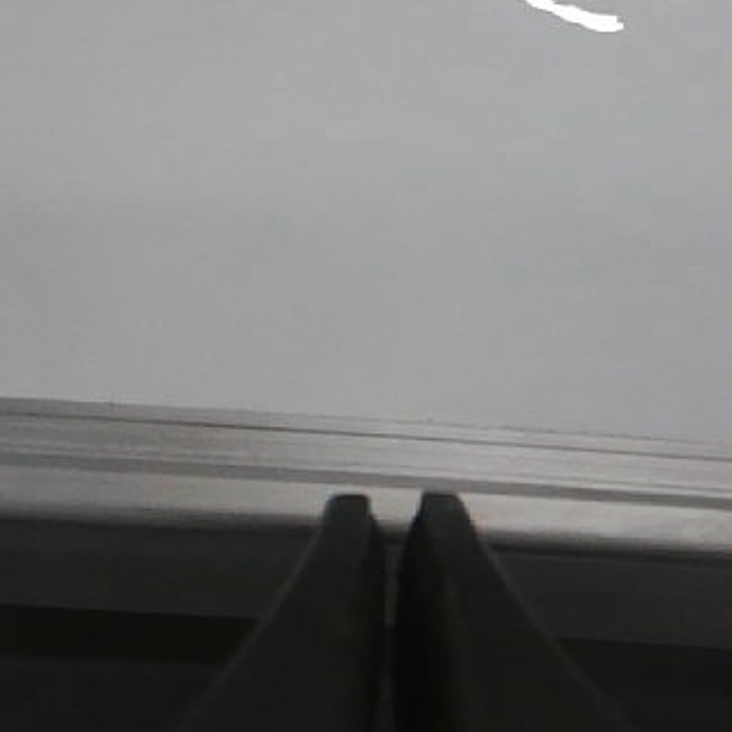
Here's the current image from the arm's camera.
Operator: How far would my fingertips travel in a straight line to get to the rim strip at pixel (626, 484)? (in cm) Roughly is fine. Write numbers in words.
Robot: Eight centimetres.
